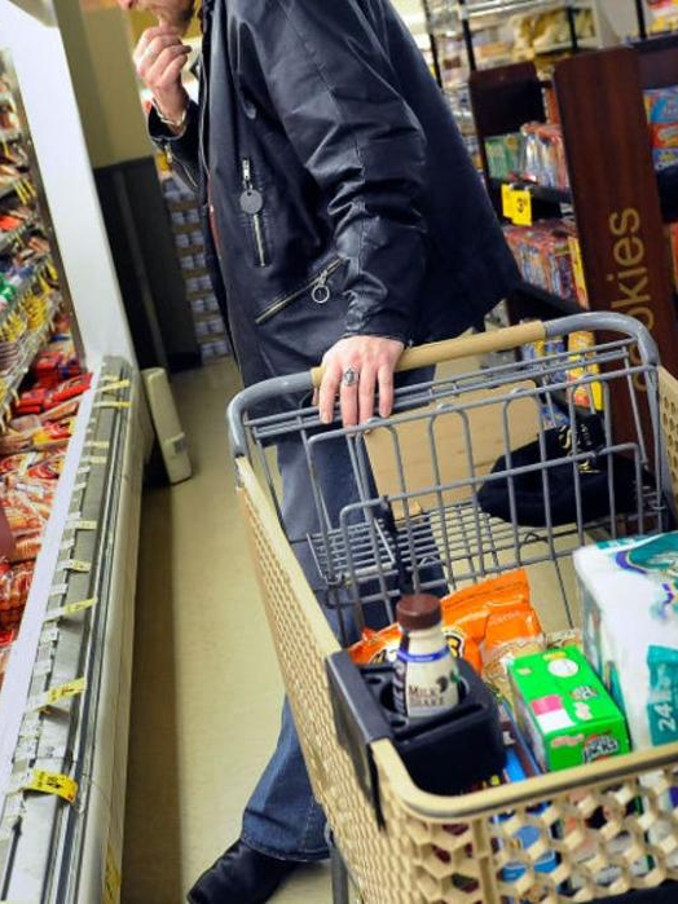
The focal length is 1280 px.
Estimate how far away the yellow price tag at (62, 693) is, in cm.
277.3
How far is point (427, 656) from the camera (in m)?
1.15
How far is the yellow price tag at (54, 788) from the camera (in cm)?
243.9
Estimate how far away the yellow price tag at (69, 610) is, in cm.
319.7
